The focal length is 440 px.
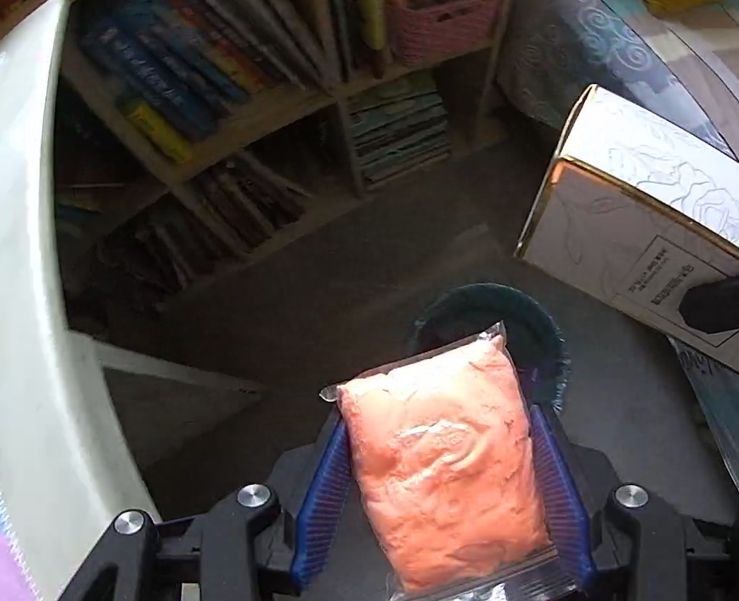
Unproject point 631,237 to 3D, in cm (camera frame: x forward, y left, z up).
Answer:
(10.3, -7.0, 1.8)

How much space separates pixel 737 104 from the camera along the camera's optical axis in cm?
47.8

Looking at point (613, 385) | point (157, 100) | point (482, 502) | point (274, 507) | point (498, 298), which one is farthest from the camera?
point (613, 385)

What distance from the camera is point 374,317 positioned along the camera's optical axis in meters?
0.914

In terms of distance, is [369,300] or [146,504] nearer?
[146,504]

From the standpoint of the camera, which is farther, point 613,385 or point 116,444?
point 613,385

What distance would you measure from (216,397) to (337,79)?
528mm

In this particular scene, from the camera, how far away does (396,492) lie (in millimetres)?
99

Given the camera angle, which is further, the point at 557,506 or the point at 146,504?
the point at 146,504

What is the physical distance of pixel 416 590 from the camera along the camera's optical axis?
0.308 feet

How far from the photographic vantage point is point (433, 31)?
1.812ft

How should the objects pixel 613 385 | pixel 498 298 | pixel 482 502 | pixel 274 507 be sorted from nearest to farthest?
pixel 274 507, pixel 482 502, pixel 498 298, pixel 613 385

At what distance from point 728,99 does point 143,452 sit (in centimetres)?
120.6

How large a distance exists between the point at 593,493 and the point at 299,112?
2.168 ft

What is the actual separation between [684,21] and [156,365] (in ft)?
3.383

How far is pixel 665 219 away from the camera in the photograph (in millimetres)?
92

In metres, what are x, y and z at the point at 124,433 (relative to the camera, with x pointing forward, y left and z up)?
(0.561, 0.376, -0.191)

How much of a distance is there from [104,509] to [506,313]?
23.92 inches

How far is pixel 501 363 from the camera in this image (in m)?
0.111

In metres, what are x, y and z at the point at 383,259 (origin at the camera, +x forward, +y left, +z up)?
(0.944, -0.031, 0.088)

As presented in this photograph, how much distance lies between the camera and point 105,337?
24.50 inches

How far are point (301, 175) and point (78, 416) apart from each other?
0.778 m

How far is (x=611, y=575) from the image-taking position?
55mm
